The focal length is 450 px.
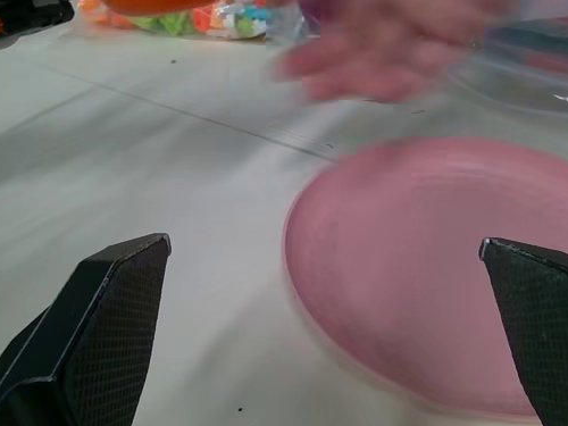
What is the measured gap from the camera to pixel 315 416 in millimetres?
190

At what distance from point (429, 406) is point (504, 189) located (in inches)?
6.31

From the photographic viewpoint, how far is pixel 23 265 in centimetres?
27.6

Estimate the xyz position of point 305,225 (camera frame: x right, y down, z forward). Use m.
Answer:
(0.013, 0.008, 0.279)

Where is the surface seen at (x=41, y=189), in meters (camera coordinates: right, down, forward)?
(-0.191, -0.019, 0.342)

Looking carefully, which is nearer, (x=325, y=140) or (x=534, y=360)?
(x=534, y=360)

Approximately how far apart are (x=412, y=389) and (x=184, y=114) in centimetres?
32.6

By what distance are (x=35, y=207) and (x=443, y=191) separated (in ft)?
0.95

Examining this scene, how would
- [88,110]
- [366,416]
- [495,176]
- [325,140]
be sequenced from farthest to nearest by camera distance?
[88,110] > [325,140] > [495,176] > [366,416]

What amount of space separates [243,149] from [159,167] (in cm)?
7.0

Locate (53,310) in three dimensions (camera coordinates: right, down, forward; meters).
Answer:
(-0.035, 0.015, 0.066)

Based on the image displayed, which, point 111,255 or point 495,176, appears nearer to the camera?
point 111,255

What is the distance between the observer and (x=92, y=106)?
17.86 inches

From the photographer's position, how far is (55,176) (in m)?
0.35

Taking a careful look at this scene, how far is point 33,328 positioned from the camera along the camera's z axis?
0.06m

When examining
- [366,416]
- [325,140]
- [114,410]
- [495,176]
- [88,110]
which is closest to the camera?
[114,410]

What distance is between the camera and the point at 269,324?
22.8cm

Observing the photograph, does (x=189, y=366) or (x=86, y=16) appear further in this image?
(x=86, y=16)

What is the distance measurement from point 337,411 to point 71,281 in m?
0.15

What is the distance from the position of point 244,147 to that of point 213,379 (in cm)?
21.3

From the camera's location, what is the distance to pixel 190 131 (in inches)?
15.75

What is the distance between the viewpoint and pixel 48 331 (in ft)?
0.20

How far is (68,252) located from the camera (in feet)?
0.93
